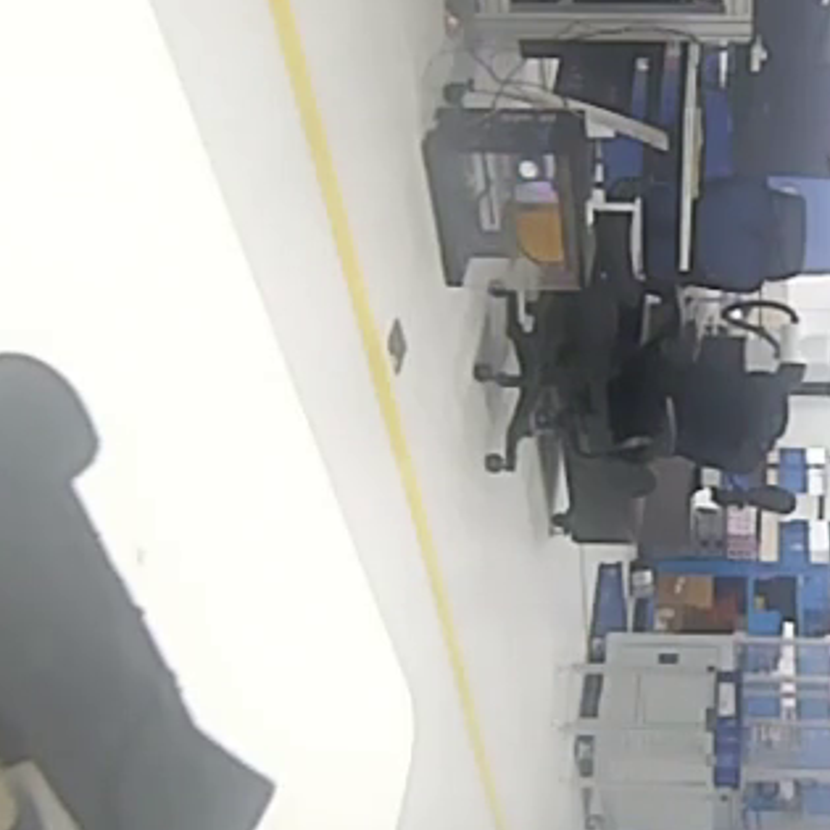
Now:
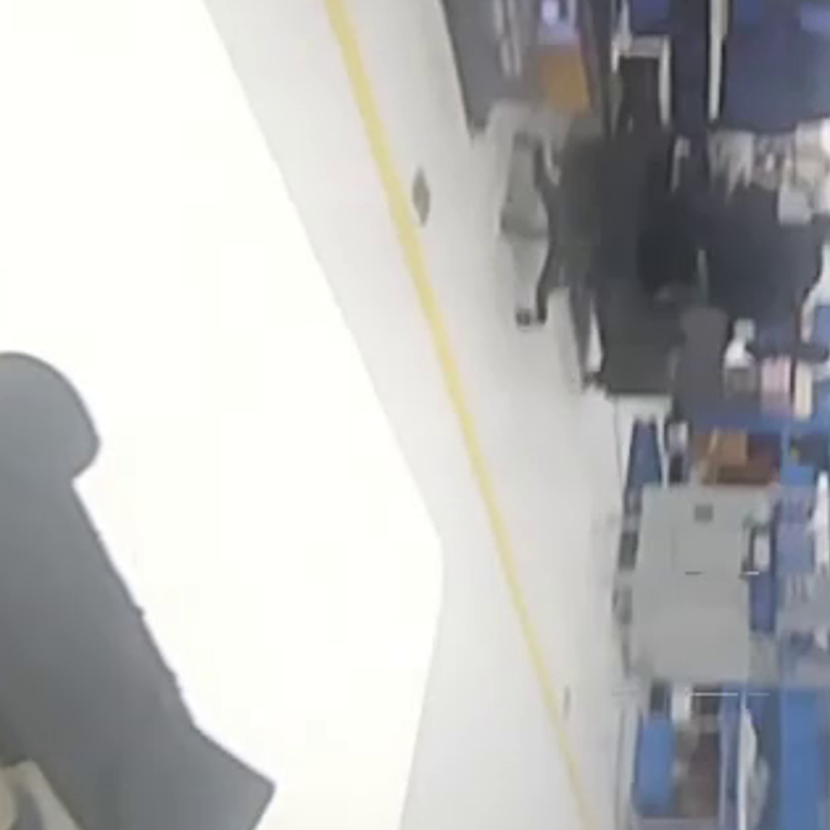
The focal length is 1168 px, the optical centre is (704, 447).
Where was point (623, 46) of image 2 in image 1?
[597, 204]
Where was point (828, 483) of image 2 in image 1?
[794, 630]
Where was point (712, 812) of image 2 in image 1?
out of view
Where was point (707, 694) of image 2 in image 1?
out of view
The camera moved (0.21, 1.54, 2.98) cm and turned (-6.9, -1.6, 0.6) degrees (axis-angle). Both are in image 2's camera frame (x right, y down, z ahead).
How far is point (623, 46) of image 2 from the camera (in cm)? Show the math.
In image 1: (597, 204)
Lens distortion: small
With the camera's turn undone = (597, 204) rotated by (6.9, 1.6, -0.6) degrees = (623, 54)
Parallax in y = 54 - 46 = 8 px, too small to triangulate
Depth ≈ 358.7 cm
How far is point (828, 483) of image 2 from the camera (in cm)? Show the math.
In image 1: (794, 630)
Lens distortion: small
With the camera's turn undone = (794, 630) rotated by (6.9, 1.6, -0.6) degrees = (827, 487)
Parallax in y = 487 - 483 = 4 px, too small to triangulate
Depth ≈ 638.5 cm
